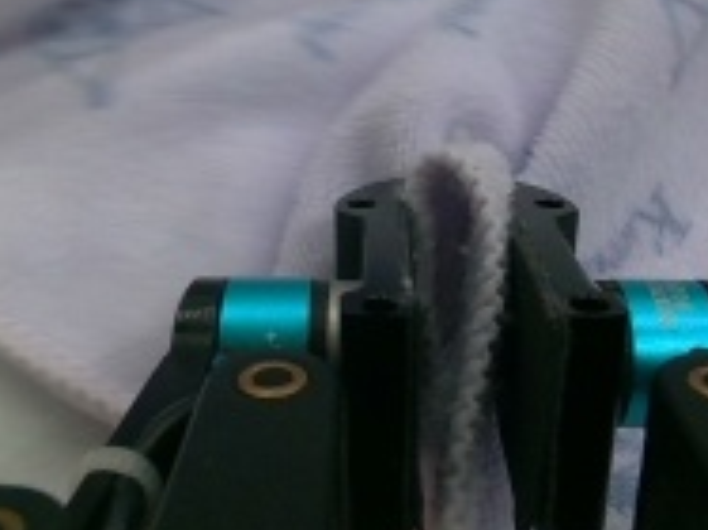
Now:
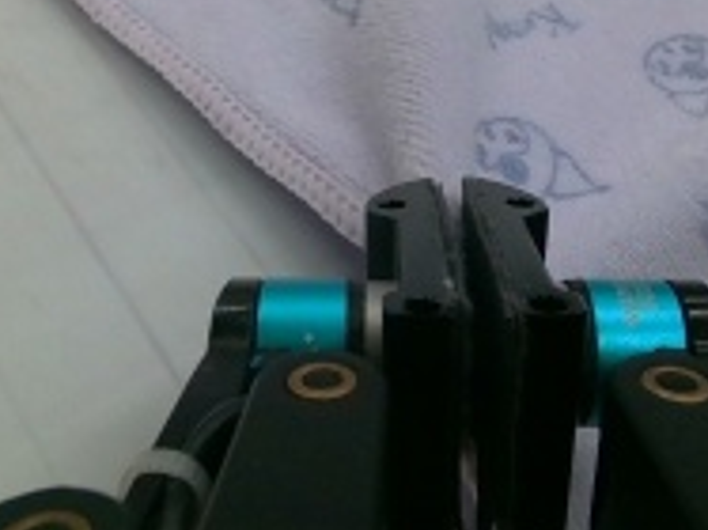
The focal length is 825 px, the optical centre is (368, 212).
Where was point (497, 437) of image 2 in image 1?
on the gripper
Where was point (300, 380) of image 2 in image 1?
on the gripper
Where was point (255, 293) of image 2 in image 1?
on the gripper
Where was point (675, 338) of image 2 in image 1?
on the gripper
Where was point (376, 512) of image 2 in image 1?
on the gripper
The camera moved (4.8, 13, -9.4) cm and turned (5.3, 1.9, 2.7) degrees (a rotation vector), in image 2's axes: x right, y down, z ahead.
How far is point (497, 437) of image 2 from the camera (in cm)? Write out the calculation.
In image 1: it moves with the camera, so can't triangulate
Depth ~ 8.1 cm
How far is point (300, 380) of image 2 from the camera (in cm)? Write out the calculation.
In image 1: it moves with the camera, so can't triangulate
Depth ~ 6.8 cm
